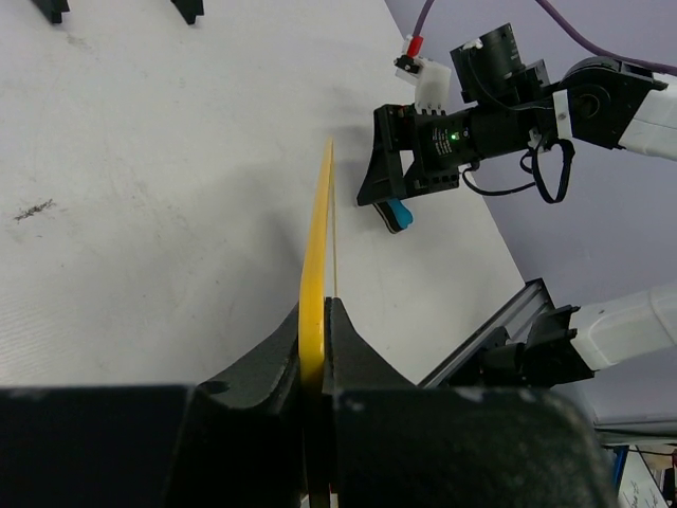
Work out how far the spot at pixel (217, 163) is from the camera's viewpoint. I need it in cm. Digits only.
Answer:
41.7
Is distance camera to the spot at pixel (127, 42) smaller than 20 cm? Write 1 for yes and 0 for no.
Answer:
0
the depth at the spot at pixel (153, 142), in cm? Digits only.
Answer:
37.8
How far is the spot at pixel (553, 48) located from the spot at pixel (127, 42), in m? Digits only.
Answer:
0.667
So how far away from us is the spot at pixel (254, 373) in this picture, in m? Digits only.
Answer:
0.082
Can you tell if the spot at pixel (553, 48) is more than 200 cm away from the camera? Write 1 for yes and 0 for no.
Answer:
0
